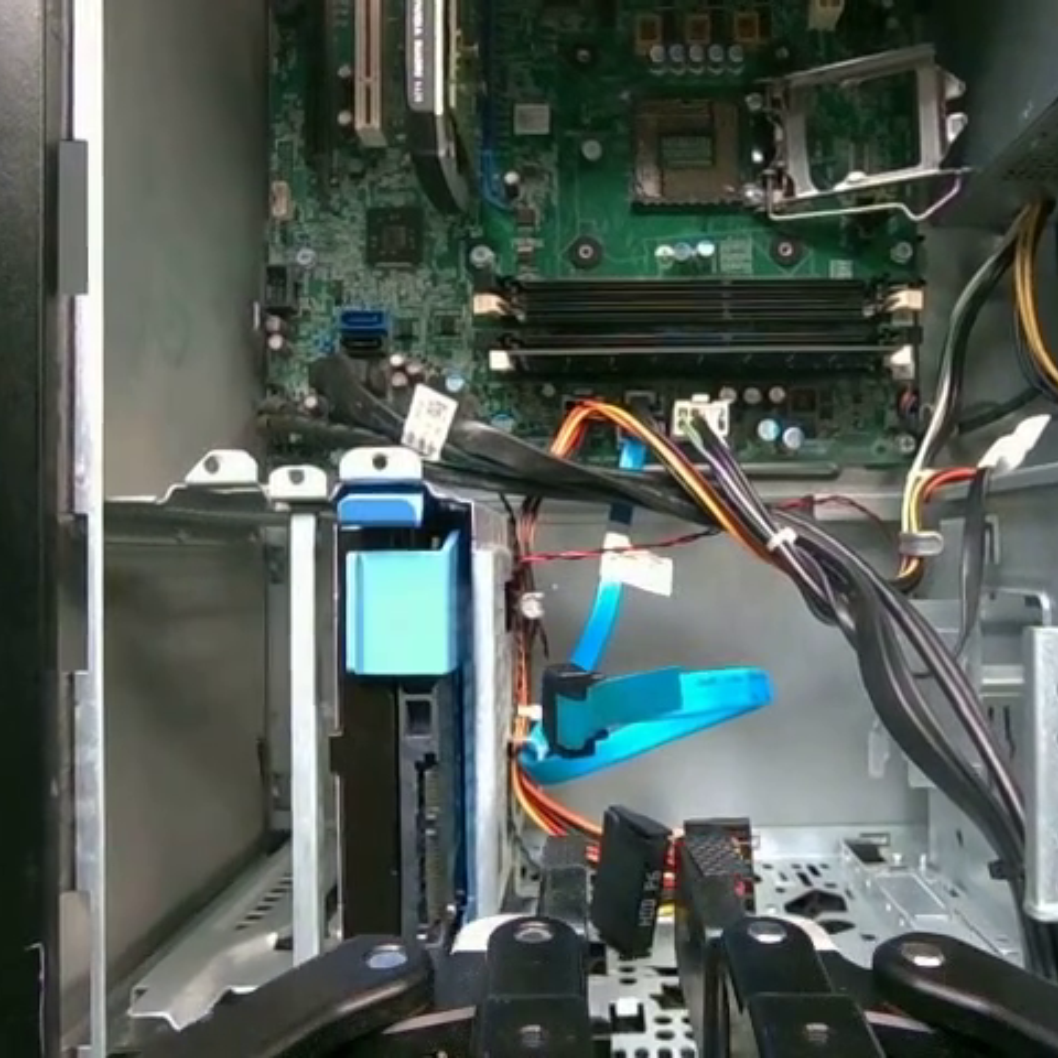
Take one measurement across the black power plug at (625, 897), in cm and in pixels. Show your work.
Physical size ≈ 2.5 cm
Edges: (617, 950), (639, 815)
Size in pixels = √((639 - 617)² + (950 - 815)²) = 137 px
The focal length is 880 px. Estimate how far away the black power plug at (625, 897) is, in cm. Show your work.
Depth = focal length × physical size / size in pixels = 880 × 2.5 / 137 = 16.1 cm
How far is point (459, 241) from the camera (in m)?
0.326
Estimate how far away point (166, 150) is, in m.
0.249
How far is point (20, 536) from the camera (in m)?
0.169
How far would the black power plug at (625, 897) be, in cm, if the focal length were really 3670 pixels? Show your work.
Depth = focal length × physical size / size in pixels = 3670 × 2.5 / 137 = 67.0 cm
